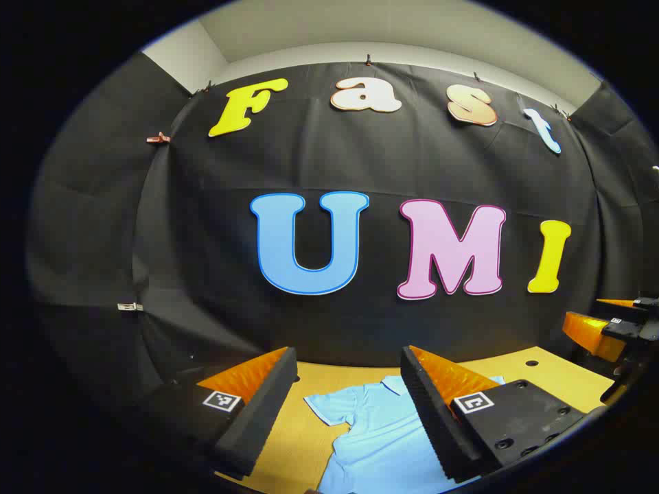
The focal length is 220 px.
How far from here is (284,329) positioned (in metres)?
0.649

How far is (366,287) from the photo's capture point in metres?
0.580

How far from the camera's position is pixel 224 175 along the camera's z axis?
61.5 centimetres

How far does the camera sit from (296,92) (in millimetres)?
600

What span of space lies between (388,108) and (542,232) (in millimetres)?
704

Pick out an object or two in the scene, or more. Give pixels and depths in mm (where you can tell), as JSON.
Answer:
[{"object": "wooden table", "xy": [325, 377], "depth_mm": 583}, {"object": "black cloth wall", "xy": [393, 171], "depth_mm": 567}, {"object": "light blue short-sleeved polo shirt", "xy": [372, 433]}]

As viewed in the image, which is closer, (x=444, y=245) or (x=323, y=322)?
(x=444, y=245)

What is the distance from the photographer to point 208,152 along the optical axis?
0.623 metres

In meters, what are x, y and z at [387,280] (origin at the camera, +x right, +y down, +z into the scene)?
(0.153, 0.101, 0.573)

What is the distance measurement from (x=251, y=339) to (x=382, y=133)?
86.3cm

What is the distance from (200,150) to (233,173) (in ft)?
0.704

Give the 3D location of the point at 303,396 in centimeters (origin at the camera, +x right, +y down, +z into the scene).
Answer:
(-8.7, 46.1, 47.2)

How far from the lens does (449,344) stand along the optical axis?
57.1cm

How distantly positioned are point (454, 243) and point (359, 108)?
56.0 cm

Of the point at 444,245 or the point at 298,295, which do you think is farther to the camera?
the point at 298,295

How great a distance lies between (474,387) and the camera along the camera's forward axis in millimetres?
66

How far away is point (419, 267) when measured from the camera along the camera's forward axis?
1.825ft
